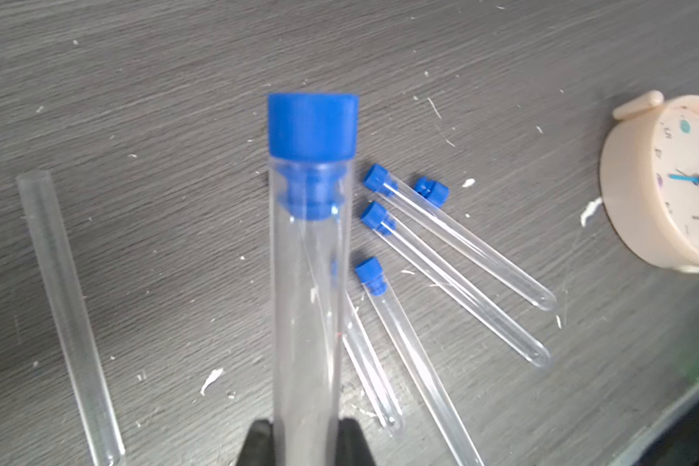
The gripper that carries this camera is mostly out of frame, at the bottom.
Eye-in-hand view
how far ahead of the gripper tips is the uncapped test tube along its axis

About 9.4 cm.

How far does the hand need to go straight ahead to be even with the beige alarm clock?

About 21.0 cm.

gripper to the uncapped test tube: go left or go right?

Left.

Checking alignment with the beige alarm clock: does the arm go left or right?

Right.

